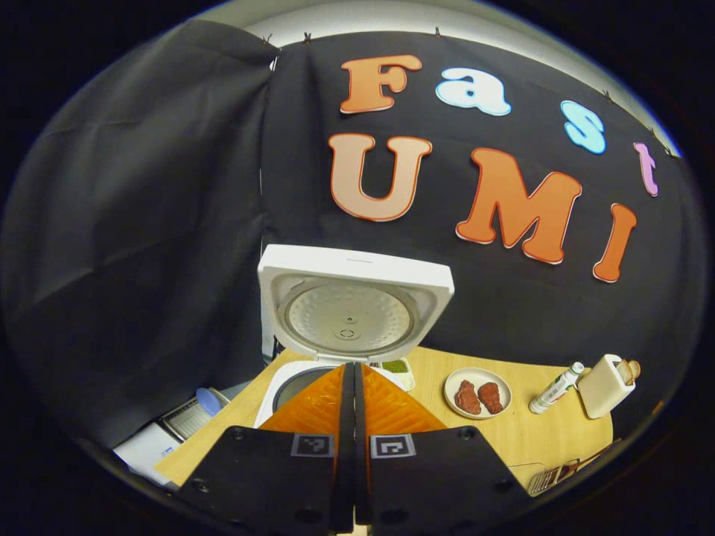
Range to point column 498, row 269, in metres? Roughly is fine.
0.61 metres, roughly.
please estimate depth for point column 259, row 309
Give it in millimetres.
Estimated at 1111 millimetres.
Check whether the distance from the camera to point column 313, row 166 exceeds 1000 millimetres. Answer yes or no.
No.
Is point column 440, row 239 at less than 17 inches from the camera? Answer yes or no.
No.
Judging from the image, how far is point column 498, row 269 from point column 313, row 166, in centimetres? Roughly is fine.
roughly 73 centimetres
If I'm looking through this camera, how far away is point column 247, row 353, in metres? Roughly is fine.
Maybe 1.09 metres.
